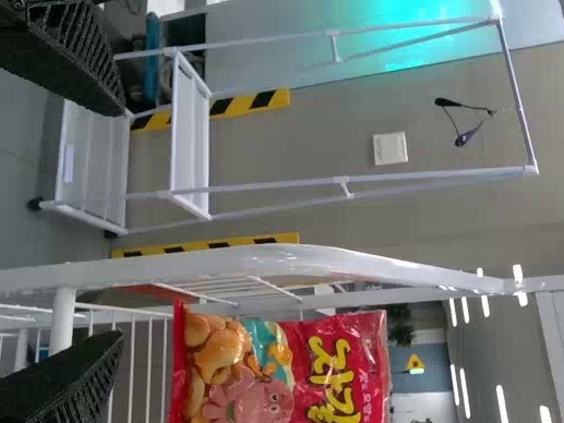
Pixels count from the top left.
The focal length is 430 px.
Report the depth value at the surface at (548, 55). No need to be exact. 1.5 m
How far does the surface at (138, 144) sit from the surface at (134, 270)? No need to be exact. 1.8 m
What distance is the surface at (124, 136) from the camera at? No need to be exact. 1.9 m
